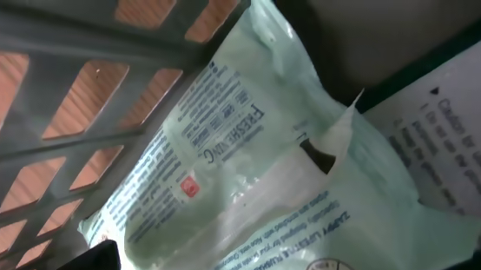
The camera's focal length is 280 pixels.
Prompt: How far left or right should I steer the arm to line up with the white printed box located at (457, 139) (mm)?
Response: 61 millimeters to the right

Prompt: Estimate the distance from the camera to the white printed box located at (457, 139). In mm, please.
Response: 72 millimeters

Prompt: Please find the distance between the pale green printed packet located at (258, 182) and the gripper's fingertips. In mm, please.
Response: 35 millimeters

